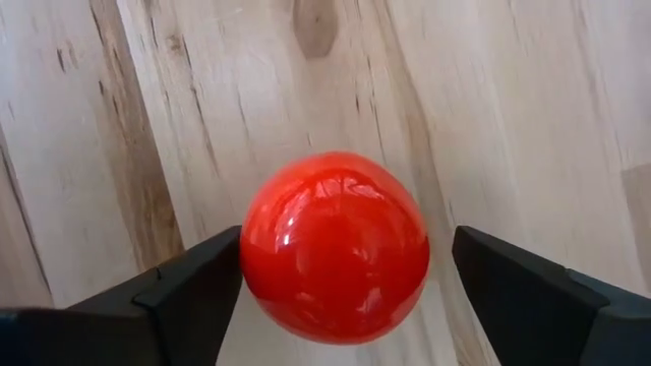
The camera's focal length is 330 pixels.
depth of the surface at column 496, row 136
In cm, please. About 13.3cm.
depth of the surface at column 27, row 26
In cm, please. About 10.6cm.
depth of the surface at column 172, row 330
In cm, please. About 6.3cm.
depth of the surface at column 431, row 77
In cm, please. About 12.9cm.
